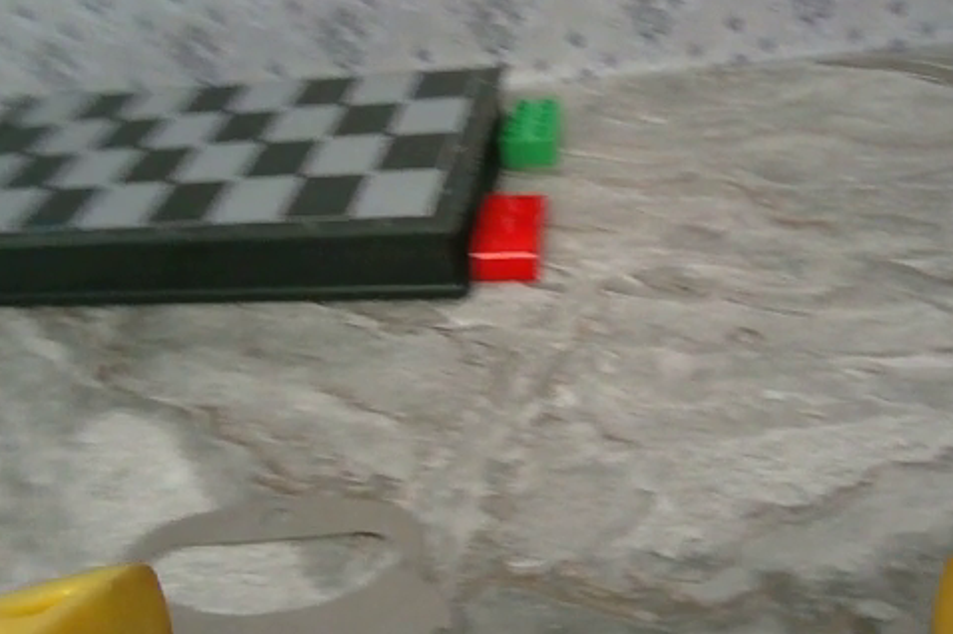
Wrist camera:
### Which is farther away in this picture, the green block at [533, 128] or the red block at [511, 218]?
the green block

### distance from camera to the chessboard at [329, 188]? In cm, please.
Roughly 41.5 centimeters from the viewpoint.

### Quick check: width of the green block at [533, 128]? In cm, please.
roughly 3.4 centimeters

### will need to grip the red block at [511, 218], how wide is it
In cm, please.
Just about 3.5 centimeters.

